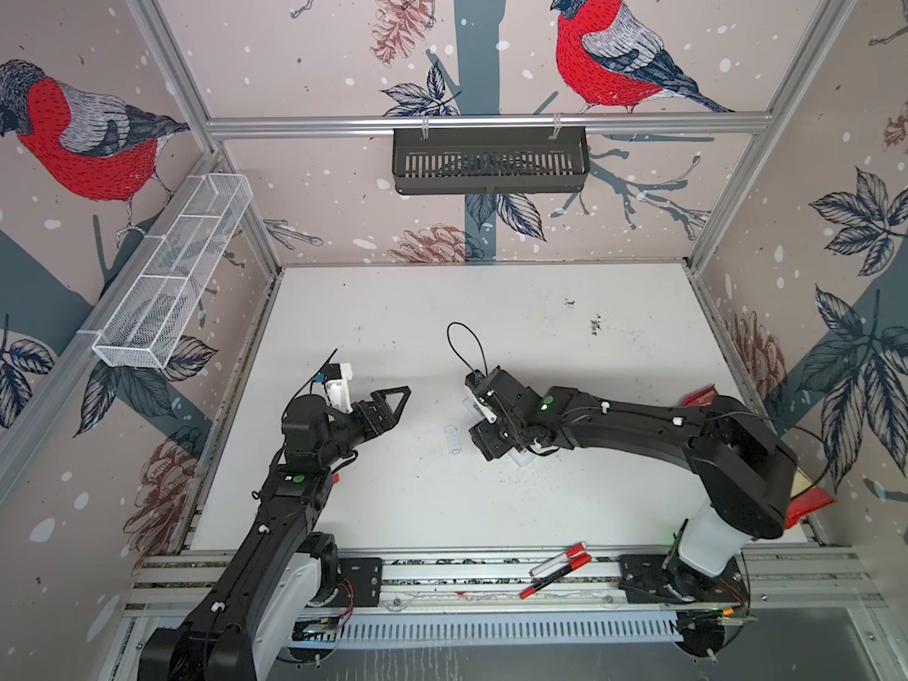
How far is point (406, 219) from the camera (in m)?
1.192
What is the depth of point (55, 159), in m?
0.636
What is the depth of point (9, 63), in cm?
57.9
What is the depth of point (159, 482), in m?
0.829
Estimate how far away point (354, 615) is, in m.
0.722
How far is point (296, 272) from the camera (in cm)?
126.8
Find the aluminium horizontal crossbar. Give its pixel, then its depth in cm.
(215, 128), 96.4 cm
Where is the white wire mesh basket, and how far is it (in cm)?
(150, 321), 72.9 cm
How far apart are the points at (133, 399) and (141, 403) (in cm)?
2.1
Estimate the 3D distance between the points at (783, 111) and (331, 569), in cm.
119.9
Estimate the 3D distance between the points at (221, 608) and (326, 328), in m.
0.715
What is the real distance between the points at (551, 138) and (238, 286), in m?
0.861
